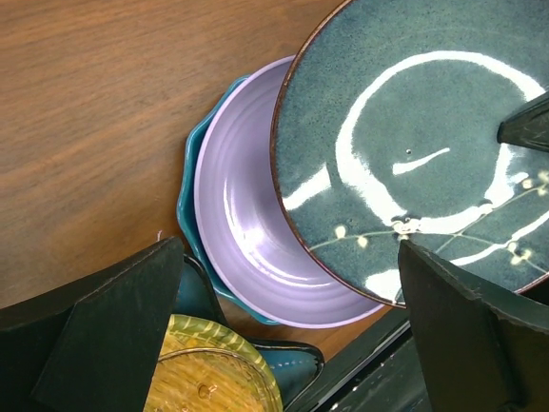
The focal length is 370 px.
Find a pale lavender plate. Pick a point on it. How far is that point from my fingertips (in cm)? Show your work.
Where the fingertips would meet: pixel (290, 248), depth ~ 14.8 cm
Pale lavender plate: pixel (257, 255), depth ~ 26.6 cm
Forward = object depth - fingertip depth = 26.6 - 14.8 = 11.8 cm
Right of the fingertips ~ -3.0 cm
Down from the fingertips ~ 2.5 cm
Distance = sqrt(forward**2 + right**2 + down**2) = sqrt(11.8**2 + (-3.0)**2 + 2.5**2) = 12.4 cm
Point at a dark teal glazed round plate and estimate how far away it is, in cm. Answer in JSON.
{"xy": [398, 93], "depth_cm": 22.4}
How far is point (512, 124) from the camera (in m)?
0.224
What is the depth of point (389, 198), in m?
0.243
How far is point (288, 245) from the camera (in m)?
0.279
